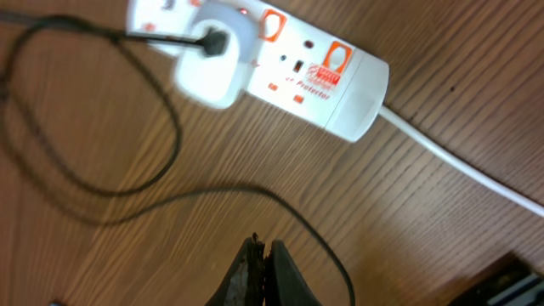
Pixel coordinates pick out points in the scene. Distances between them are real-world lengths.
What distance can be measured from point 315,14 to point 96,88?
0.217 meters

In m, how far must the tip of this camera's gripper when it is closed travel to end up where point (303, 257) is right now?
0.229

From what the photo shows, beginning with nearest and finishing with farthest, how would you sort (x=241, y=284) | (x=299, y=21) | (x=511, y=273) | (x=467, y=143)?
(x=241, y=284) → (x=299, y=21) → (x=467, y=143) → (x=511, y=273)

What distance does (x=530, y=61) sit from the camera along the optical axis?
20.5cm

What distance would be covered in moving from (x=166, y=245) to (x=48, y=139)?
0.572 feet

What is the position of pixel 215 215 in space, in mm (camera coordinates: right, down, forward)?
(-59, 70, 302)

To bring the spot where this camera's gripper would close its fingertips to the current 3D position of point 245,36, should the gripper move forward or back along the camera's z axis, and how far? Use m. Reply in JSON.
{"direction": "forward", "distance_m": 0.081}

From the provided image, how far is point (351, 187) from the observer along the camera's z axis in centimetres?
26.5

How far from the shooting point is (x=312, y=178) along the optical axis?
0.878 feet

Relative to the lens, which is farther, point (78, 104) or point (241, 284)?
point (78, 104)

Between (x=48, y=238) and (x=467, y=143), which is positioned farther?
(x=48, y=238)

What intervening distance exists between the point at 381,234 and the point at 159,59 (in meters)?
0.272

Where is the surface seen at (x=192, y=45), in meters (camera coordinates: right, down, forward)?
(-0.052, -0.071, 0.184)

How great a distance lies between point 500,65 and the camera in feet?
0.685

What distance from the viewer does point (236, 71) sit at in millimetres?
185

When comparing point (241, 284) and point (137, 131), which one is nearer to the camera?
point (241, 284)

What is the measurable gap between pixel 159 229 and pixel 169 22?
0.738 feet

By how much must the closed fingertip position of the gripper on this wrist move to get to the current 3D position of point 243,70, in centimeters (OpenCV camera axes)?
(-1.8, -9.0, 9.2)

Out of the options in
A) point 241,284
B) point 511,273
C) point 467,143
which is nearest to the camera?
point 241,284

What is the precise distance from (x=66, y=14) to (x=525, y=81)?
1.269 feet

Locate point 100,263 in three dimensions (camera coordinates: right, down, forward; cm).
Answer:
(-22.1, 14.6, 35.7)

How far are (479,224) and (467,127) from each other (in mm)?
100

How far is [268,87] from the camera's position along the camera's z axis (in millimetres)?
216

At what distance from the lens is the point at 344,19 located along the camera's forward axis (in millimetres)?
213

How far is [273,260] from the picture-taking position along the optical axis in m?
0.076

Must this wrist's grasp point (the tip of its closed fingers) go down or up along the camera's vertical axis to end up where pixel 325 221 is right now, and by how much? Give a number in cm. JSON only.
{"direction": "down", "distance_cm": 3.7}

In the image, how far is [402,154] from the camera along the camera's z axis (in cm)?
24.5
